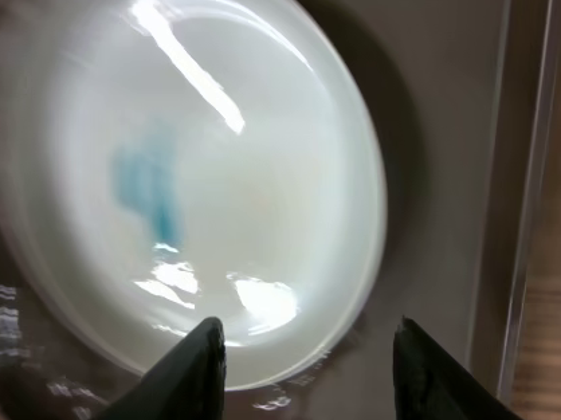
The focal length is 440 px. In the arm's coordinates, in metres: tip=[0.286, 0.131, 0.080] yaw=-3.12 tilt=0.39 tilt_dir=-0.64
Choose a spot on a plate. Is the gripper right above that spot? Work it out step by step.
Plate: pixel (185, 173)
Going straight down, the gripper lands at: (376, 225)
Offset right in the image ~ -0.090 m
Offset up in the image ~ 0.015 m
Image right, in the arm's axes = (cos(yaw), sin(yaw)) = (cos(-3.12), sin(-3.12)) = (-1.000, -0.022)
Image up, in the arm's axes = (-sin(yaw), cos(yaw)) = (0.022, -1.000)
Move = offset right * image right + offset up * image up = -0.090 * (-1.000, -0.022) + 0.015 * (0.022, -1.000) = (0.090, -0.013) m
Goal = tip + move = (0.286, 0.131) + (0.090, -0.013) = (0.376, 0.118) m
Distance to move = sqrt(0.090**2 + (-0.013)**2) = 0.091 m
Lined up (within 0.02 m)? 0.091 >= 0.02, so no
